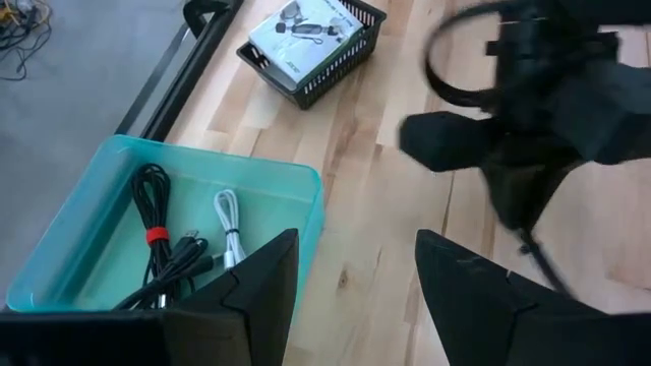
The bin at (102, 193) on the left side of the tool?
Yes

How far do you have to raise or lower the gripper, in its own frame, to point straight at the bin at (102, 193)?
Down: 7.3 cm

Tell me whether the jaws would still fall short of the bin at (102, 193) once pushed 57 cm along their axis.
No

